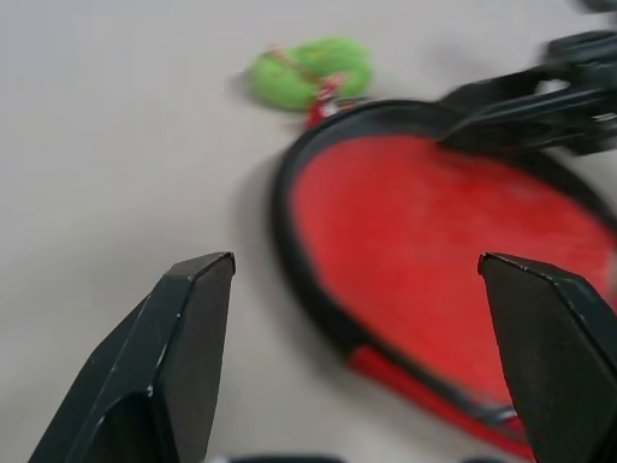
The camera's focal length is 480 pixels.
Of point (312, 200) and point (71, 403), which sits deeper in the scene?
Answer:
Depth comparison of point (312, 200) and point (71, 403): the farther is point (312, 200).
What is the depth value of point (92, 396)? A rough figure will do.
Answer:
Point (92, 396) has a depth from the camera of 61 mm.
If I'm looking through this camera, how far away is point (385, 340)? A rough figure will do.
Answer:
Point (385, 340) appears at a camera distance of 173 mm.
